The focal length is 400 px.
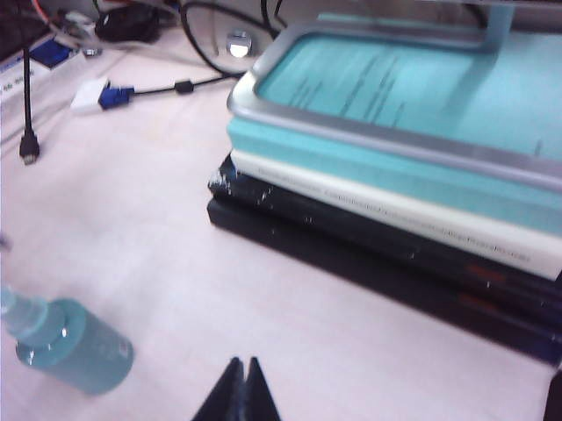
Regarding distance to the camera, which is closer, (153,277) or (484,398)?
(484,398)

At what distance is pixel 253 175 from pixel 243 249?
2.68 inches

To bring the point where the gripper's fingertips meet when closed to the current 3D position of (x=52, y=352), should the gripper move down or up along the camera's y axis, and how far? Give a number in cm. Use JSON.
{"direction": "down", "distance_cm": 5.2}

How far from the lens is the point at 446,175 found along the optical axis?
0.256m

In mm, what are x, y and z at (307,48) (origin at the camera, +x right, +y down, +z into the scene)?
(20, -147, 367)

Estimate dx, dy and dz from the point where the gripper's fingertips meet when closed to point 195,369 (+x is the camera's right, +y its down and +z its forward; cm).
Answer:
(-5.9, 8.3, 20.5)

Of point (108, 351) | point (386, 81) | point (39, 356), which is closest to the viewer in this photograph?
point (39, 356)

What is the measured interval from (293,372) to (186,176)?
0.237 m

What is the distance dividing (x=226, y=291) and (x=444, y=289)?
6.77 inches

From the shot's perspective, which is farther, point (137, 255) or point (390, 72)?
point (137, 255)

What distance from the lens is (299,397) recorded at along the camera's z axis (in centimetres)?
27.8

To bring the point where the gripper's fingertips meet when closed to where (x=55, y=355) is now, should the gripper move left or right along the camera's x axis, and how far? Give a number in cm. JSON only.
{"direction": "left", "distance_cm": 13.4}

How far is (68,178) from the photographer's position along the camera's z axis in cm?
45.8

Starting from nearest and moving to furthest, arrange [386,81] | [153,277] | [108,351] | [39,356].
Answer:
[39,356] → [108,351] → [386,81] → [153,277]

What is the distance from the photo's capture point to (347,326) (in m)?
0.303

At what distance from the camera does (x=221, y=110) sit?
49.4 cm

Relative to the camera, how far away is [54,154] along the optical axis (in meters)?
0.488

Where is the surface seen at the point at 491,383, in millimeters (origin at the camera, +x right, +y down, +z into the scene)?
(136, 116, 265)

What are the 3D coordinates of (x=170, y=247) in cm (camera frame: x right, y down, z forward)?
(-10.8, 3.6, 37.5)

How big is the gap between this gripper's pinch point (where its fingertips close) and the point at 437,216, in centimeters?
20.8

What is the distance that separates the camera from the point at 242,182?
34.6 centimetres

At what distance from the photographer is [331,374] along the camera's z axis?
285mm

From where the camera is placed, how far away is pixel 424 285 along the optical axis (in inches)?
11.23

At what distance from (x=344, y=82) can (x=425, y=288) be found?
0.571 feet

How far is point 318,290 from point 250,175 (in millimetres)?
114

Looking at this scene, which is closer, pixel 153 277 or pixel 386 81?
pixel 386 81

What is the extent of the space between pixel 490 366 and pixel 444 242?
0.290ft
